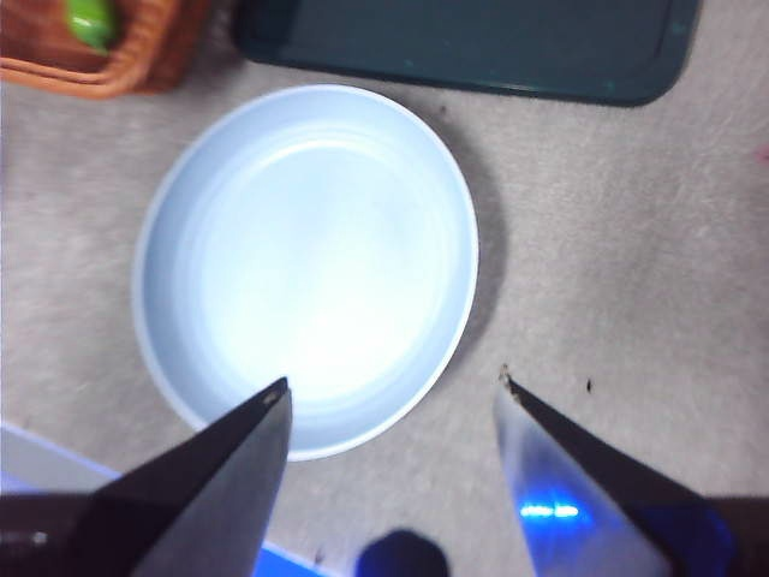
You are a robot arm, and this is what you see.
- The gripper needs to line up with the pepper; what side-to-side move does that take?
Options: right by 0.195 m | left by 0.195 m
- left by 0.195 m
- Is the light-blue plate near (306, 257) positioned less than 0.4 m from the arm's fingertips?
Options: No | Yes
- Yes
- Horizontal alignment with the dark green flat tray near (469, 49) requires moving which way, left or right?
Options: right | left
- right
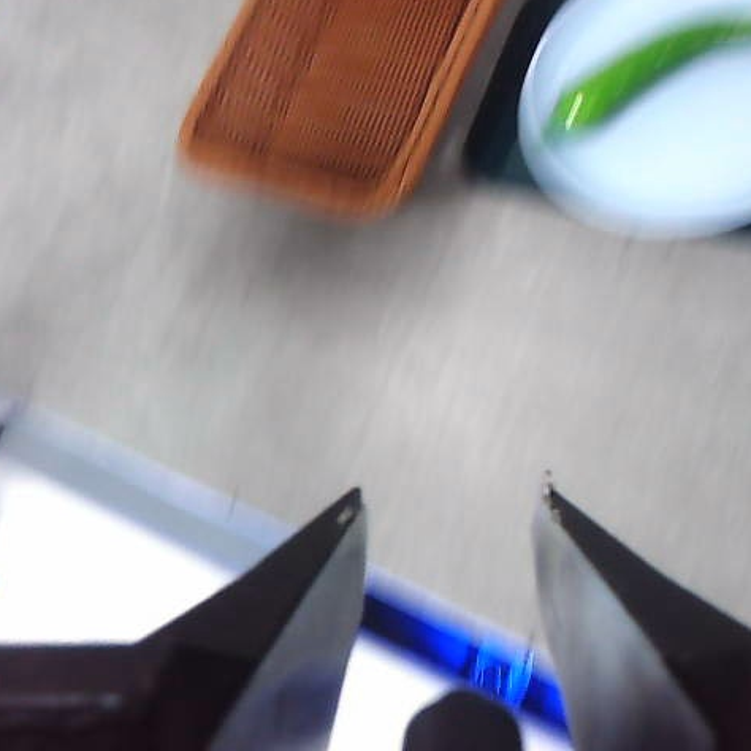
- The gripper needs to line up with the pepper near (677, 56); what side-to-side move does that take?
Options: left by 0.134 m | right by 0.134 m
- right by 0.134 m
